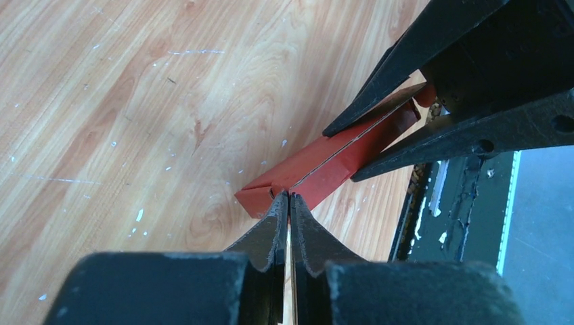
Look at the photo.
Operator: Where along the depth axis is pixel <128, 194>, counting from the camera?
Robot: 20.5 centimeters
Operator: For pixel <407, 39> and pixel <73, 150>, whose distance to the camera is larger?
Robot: pixel <73, 150>
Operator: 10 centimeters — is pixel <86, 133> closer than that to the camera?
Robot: nope
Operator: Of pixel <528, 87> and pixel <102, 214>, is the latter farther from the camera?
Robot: yep
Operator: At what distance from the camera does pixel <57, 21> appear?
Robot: 20.8 centimeters
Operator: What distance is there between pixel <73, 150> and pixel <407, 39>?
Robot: 21.8 centimeters
